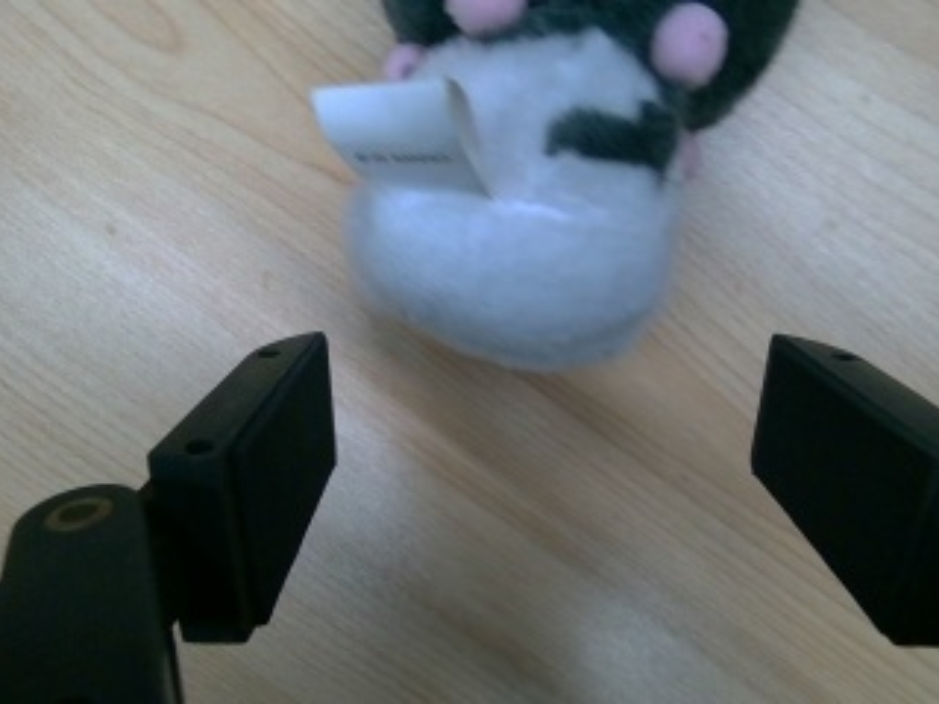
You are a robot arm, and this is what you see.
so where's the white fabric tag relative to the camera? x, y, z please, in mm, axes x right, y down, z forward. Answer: [-11, -25, 71]
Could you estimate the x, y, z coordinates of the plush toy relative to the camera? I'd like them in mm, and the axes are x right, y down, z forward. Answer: [4, -10, 83]
